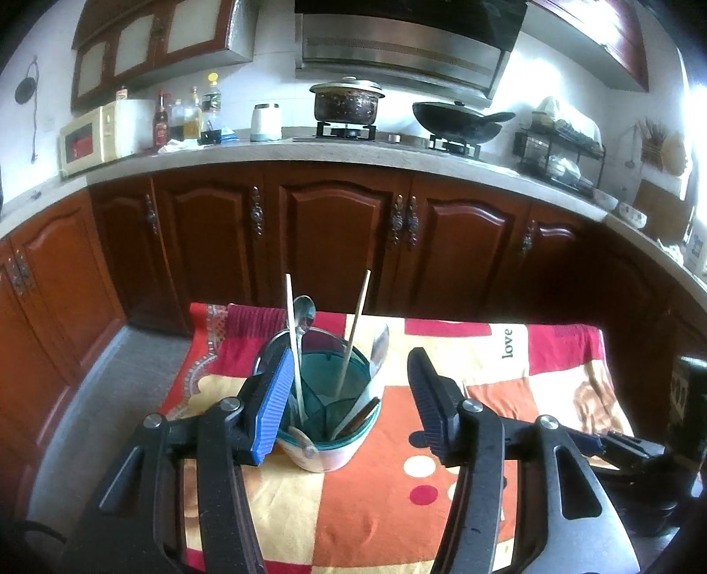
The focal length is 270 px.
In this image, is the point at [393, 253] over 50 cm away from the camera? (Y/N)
Y.
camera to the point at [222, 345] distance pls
41.6 cm.
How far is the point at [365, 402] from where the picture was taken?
20.8 cm.
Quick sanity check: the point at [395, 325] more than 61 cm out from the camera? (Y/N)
N.
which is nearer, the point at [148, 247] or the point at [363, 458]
The point at [363, 458].
